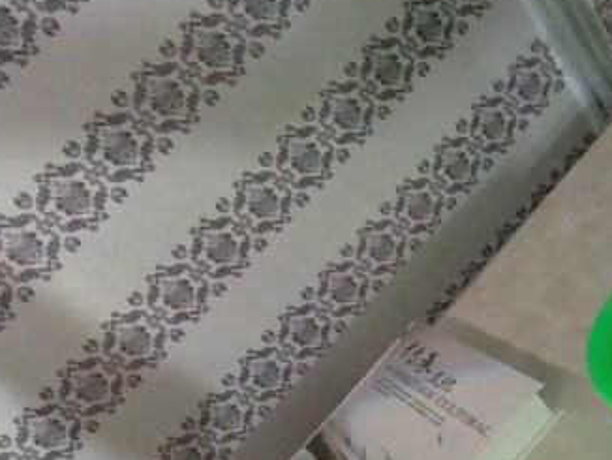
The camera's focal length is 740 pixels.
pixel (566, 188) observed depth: 30.5 inches
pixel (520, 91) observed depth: 32.4 inches
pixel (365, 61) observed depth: 28.9 inches
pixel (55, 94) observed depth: 24.1 inches
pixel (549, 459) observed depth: 22.1 inches
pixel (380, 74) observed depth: 29.3 inches
